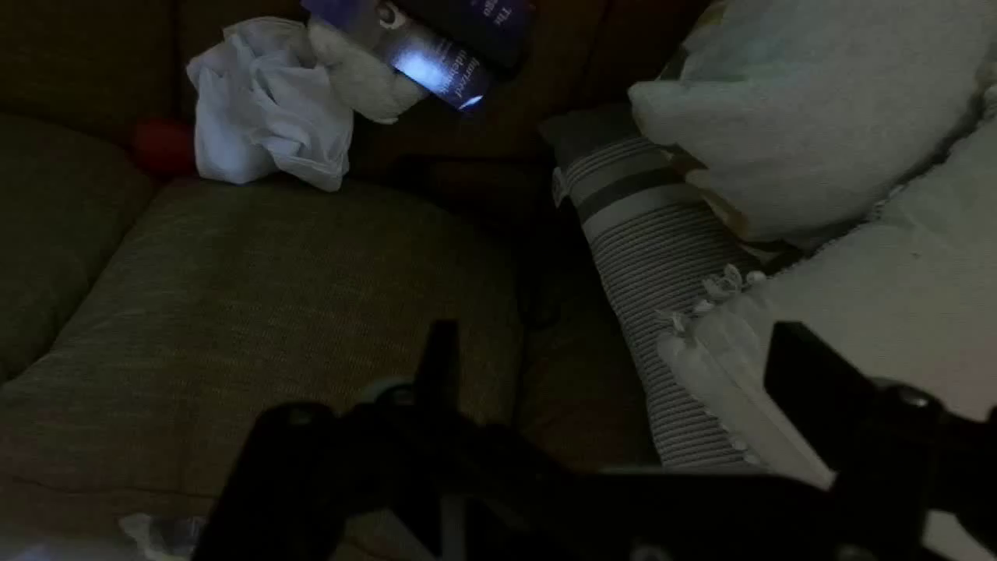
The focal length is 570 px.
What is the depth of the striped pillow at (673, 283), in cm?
61.7
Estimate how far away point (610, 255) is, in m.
0.671
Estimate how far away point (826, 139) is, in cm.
45.9
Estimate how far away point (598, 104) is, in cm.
75.3
